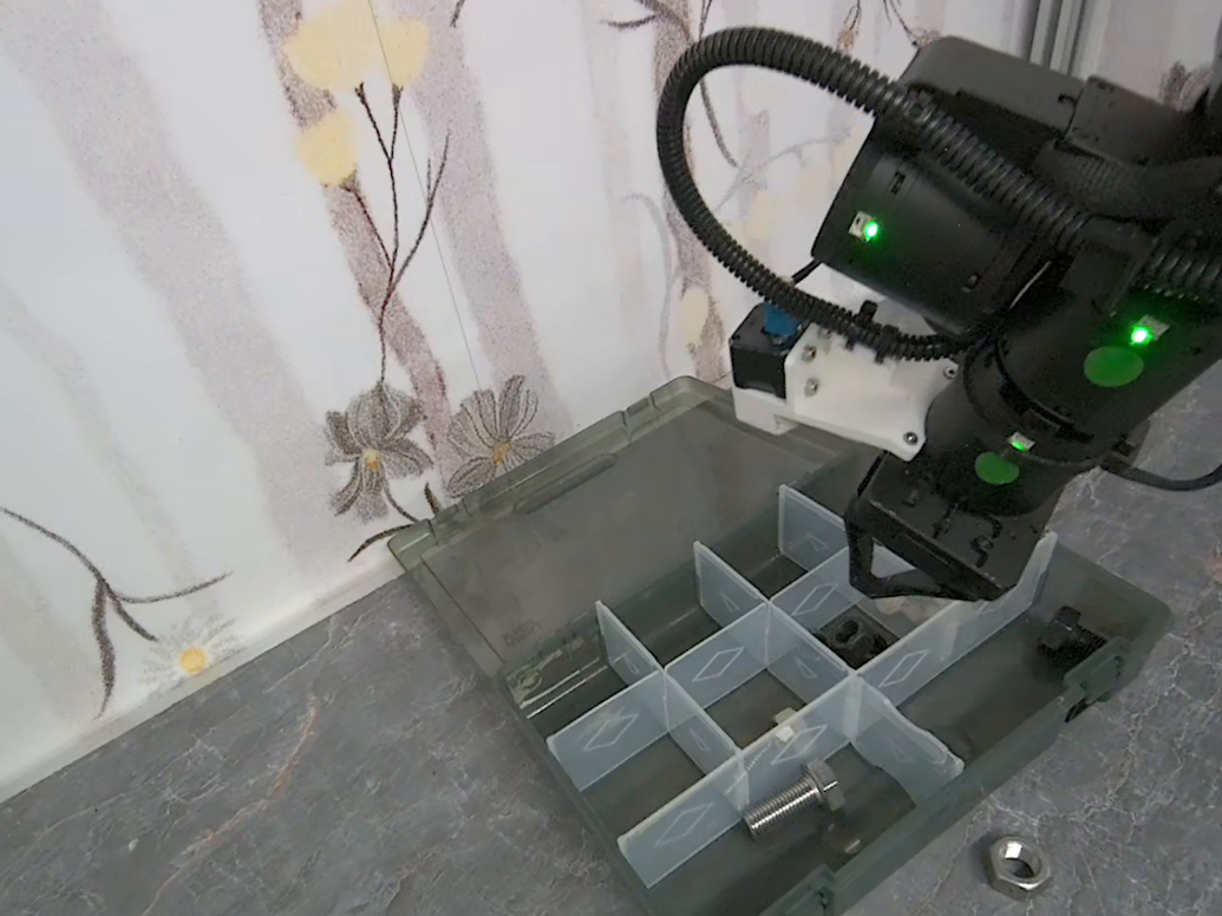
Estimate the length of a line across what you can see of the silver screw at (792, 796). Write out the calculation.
True size ≈ 5.0 cm
Opposite edges: (743, 816), (836, 779)
Apparent size = √((836 - 743)² + (816 - 779)²) = 100 px
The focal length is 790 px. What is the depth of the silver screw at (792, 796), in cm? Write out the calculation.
Depth = focal length · true size / apparent size = 790 · 5.0 / 100 = 39.5 cm
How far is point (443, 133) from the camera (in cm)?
53.1
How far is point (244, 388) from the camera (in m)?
0.538
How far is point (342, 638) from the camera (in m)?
0.570
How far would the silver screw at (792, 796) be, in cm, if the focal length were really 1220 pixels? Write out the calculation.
Depth = focal length · true size / apparent size = 1220 · 5.0 / 100 = 61.0 cm
